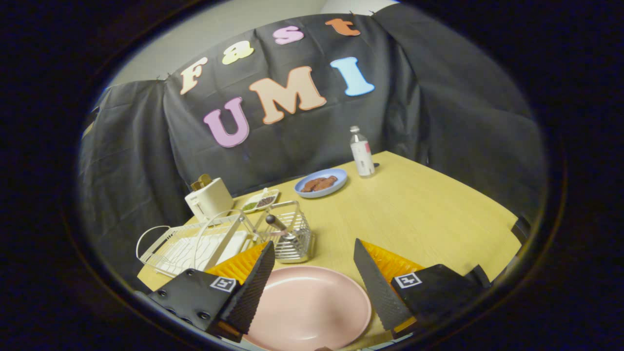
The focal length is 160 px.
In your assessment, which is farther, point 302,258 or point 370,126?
point 370,126

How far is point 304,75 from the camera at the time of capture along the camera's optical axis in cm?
71.3

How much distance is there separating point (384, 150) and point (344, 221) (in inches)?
25.57

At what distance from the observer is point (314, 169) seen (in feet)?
3.06

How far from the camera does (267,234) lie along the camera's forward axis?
26.7cm

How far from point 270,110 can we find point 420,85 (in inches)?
36.31

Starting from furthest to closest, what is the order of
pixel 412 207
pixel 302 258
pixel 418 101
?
pixel 418 101 → pixel 412 207 → pixel 302 258

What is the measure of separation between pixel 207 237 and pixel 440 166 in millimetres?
1246

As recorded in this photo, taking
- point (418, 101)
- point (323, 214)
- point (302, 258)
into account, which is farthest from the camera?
point (418, 101)

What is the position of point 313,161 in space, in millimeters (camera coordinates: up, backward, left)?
(139, -915, 7)

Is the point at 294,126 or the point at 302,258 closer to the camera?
the point at 302,258

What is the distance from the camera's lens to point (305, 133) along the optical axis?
0.86 m

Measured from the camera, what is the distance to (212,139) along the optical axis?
84.6cm

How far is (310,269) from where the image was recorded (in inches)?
9.35

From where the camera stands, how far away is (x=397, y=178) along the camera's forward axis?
47.7 centimetres

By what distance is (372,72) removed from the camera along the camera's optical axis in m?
0.67

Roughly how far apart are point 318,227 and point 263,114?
2.547ft

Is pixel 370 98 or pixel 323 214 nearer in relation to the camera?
pixel 323 214

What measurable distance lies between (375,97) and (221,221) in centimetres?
97.1

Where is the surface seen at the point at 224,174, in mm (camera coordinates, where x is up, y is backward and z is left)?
(60, -947, 600)

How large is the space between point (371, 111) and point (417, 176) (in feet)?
1.76

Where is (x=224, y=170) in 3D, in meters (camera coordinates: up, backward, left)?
(0.088, -0.935, 0.593)

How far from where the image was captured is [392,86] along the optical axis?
2.242 feet
